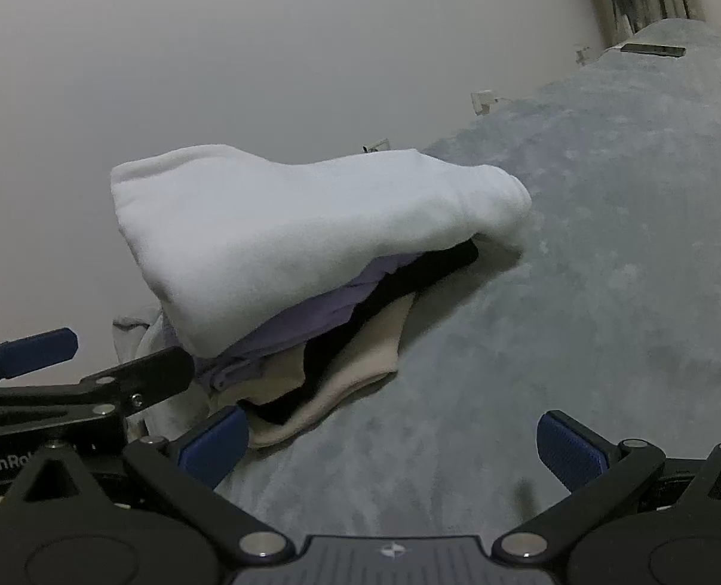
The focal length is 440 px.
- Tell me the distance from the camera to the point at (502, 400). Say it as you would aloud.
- Twenty centimetres
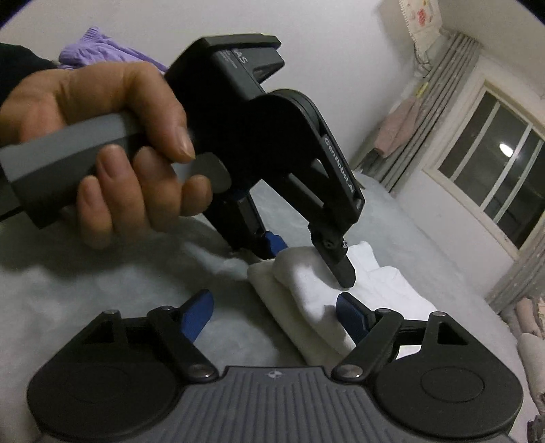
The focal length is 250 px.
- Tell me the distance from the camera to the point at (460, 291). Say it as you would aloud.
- Seventy-two centimetres
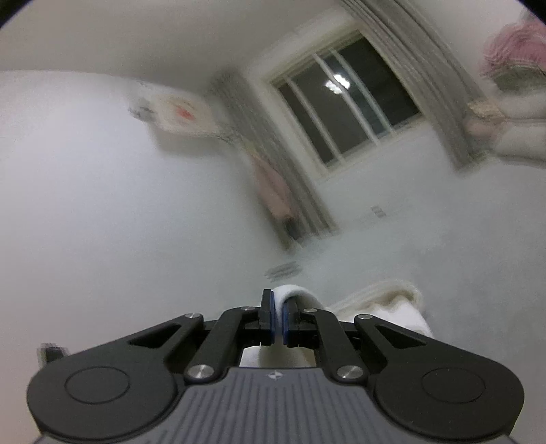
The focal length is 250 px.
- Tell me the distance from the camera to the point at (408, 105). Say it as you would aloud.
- Two hundred fourteen centimetres
